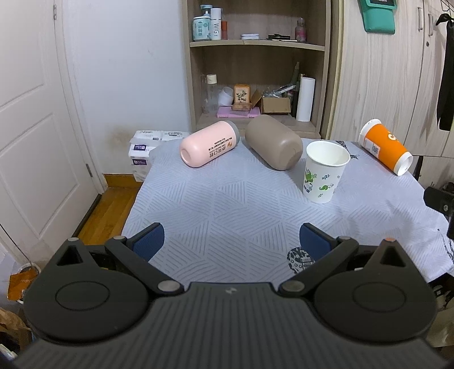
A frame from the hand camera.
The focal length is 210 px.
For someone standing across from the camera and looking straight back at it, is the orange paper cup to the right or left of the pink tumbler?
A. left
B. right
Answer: A
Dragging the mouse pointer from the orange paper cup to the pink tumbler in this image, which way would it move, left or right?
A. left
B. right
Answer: A
